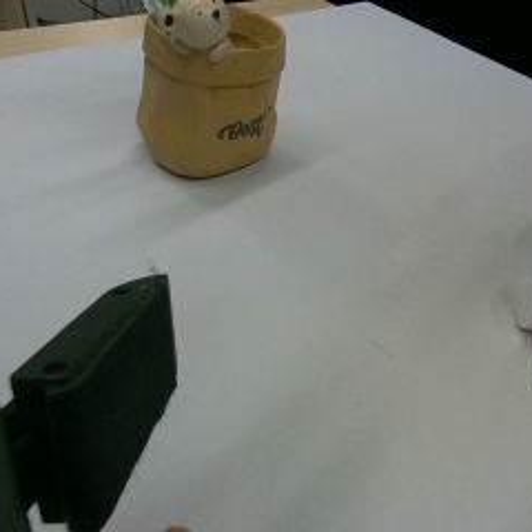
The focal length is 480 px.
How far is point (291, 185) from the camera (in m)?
0.303
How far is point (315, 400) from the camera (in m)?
0.198
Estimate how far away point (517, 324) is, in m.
0.251
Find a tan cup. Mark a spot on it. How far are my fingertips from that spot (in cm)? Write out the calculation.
Where the fingertips would meet: pixel (364, 293), depth ≈ 11.2 cm
Tan cup: pixel (205, 116), depth ≈ 25.8 cm
Forward = object depth - fingertip depth = 25.8 - 11.2 = 14.6 cm
Right of the fingertips ≈ -7.2 cm
Down from the fingertips ≈ -8.7 cm
Distance = √(forward² + right² + down²) = √(14.6² + (-7.2)² + (-8.7)²) = 18.5 cm
